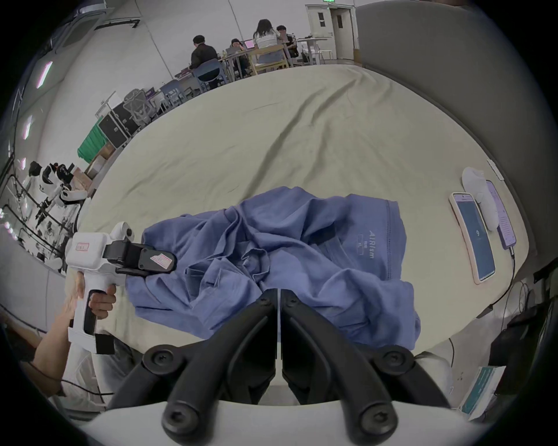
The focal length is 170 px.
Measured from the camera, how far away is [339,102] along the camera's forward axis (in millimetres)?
379

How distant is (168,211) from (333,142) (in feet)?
1.183

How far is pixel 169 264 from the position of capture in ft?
0.647

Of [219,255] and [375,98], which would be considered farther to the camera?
[375,98]

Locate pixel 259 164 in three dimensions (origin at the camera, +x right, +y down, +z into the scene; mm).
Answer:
(-36, -110, 295)

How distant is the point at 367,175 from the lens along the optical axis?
0.772ft

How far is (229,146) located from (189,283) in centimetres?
31.4

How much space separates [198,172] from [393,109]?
568mm

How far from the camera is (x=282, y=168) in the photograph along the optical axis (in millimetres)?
277

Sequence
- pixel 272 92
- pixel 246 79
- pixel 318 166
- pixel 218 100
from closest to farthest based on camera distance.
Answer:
pixel 318 166 < pixel 272 92 < pixel 218 100 < pixel 246 79

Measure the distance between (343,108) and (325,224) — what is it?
14.76 inches

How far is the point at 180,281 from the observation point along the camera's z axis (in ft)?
0.600

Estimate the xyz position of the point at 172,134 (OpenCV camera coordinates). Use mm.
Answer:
(-463, -391, 558)

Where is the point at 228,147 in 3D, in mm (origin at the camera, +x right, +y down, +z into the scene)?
(-121, -182, 357)

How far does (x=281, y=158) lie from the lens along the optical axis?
291 millimetres

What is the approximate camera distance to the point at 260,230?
7.71 inches

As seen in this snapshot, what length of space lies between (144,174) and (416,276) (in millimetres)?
727

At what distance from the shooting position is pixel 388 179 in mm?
224

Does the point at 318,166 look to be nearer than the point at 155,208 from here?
Yes

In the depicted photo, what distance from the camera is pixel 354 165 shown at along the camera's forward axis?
0.821 ft

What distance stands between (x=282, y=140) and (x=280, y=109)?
0.603 feet

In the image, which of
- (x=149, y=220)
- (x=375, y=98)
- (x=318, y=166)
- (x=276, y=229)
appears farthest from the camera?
(x=375, y=98)

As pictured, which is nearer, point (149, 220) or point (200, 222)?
point (200, 222)
